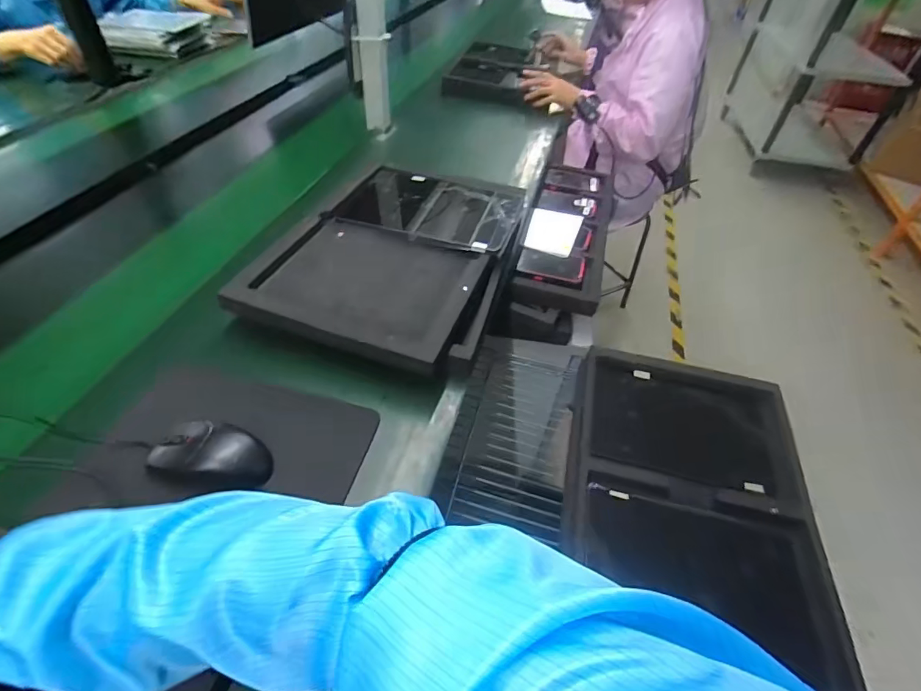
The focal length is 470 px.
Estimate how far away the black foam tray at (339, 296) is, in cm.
62.3
